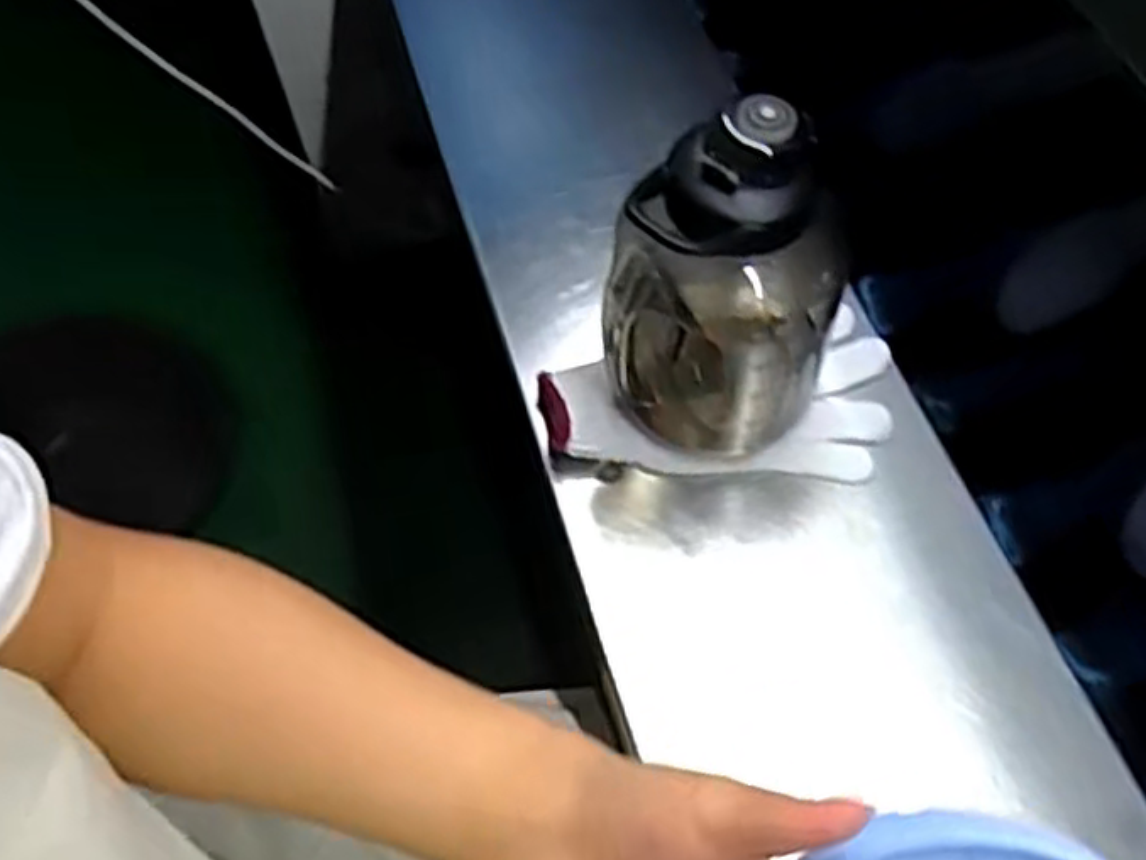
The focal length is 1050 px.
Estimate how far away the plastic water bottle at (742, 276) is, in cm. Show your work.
Endpoints: (781, 99), (672, 450)
Physical size ≈ 19.8 cm
Apparent size = √((781 − 672)² + (450 − 99)²) = 368 px
Distance from the camera = focal length × physical size / apparent size = 1050 × 19.8 / 368 = 56.5 cm
